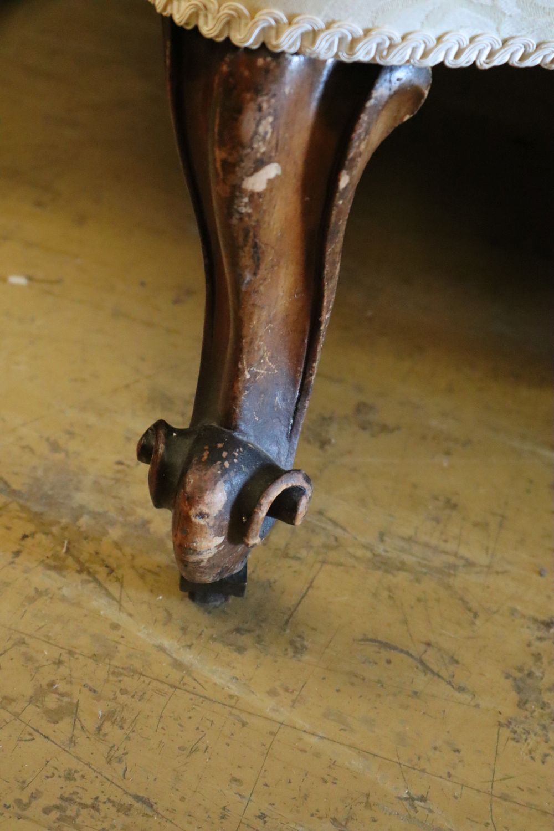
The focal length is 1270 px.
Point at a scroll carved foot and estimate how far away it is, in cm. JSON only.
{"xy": [262, 280], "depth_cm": 51.4}
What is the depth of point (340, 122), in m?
0.484
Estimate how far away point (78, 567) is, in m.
0.611
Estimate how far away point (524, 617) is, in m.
0.626
